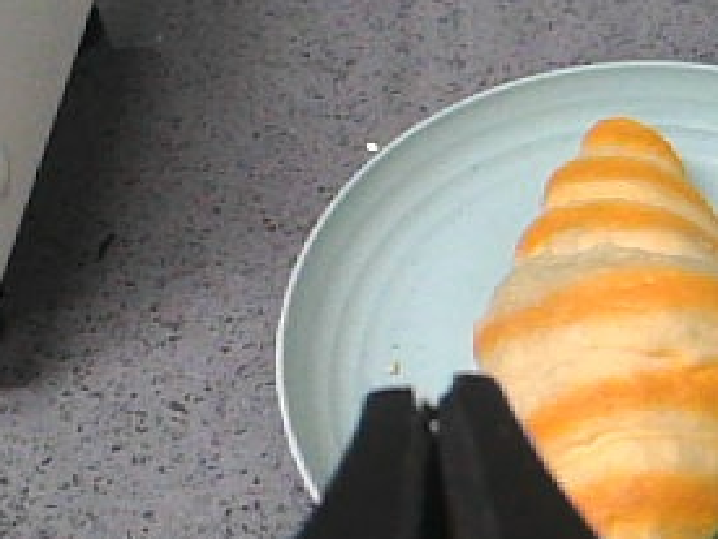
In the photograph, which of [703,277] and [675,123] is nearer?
[703,277]

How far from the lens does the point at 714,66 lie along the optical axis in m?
0.39

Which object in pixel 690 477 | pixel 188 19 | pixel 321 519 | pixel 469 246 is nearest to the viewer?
pixel 321 519

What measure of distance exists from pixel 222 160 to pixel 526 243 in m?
0.14

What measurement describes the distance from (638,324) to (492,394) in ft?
0.68

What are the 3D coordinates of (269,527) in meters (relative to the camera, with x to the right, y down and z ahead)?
(-0.023, 0.067, 0.349)

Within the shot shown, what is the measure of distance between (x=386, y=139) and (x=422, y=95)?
2.5cm

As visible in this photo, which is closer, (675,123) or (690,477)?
(690,477)

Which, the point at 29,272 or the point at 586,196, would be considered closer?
the point at 586,196

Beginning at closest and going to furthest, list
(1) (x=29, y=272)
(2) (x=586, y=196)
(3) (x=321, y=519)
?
(3) (x=321, y=519), (2) (x=586, y=196), (1) (x=29, y=272)

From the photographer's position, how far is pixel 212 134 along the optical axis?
454 mm

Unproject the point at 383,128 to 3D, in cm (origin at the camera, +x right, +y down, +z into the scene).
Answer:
(0.8, -4.9, 44.1)

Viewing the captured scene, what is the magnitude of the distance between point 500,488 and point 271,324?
302mm

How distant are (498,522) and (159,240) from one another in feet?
1.13

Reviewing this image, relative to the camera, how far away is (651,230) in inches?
12.96

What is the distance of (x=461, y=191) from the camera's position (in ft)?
1.31

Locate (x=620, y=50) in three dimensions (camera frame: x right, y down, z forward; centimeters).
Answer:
(9.4, -7.8, 44.8)

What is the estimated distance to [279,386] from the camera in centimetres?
34.3

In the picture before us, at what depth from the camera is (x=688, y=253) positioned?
32.2 centimetres

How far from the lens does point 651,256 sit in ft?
1.05

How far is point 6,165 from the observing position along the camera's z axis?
1.255ft

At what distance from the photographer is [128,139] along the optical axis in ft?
1.51

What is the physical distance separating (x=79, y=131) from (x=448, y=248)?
155mm
